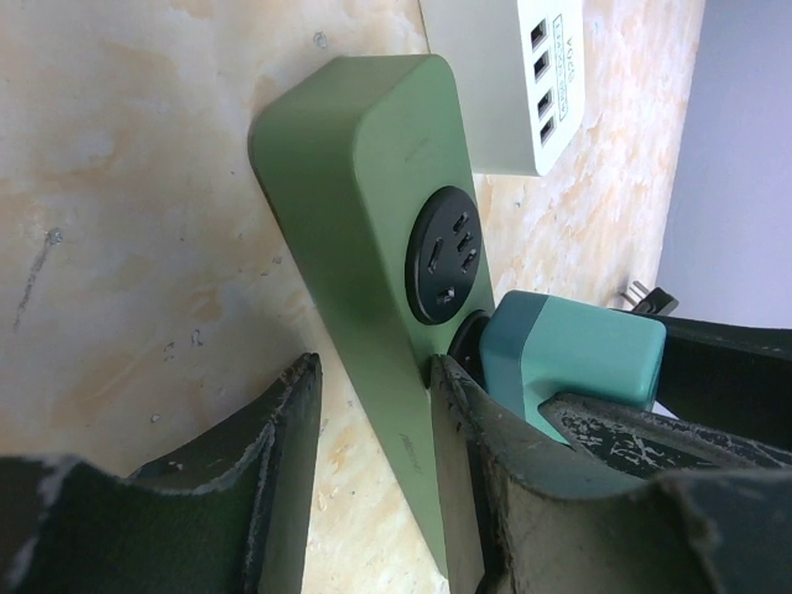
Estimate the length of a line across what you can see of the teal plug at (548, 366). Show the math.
True size ~ 4.6 cm
Edges: (480, 351), (655, 392)
Apparent size = sqrt((655 - 480)**2 + (392 - 351)**2) = 180 px
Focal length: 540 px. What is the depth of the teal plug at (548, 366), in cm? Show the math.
Depth = focal length * true size / apparent size = 540 * 4.6 / 180 = 13.8 cm
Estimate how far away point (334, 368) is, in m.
0.162
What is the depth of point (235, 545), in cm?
5.9
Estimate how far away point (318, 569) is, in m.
0.179
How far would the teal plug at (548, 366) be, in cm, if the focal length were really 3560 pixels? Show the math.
Depth = focal length * true size / apparent size = 3560 * 4.6 / 180 = 91.0 cm
